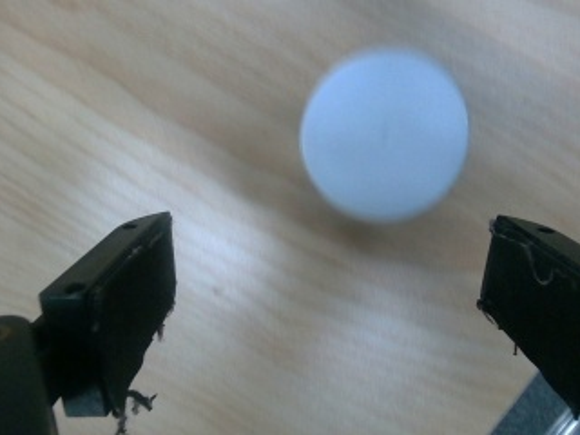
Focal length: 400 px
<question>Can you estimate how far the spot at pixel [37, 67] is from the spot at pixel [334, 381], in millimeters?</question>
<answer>169 millimeters</answer>
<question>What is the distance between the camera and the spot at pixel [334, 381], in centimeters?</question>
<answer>16.6 centimeters</answer>
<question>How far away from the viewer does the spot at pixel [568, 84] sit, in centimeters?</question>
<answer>14.3 centimeters</answer>
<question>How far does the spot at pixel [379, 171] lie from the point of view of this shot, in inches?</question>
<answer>3.8 inches</answer>
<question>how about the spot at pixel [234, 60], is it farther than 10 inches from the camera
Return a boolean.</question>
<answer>False</answer>
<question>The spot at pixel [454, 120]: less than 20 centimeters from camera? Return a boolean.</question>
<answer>True</answer>
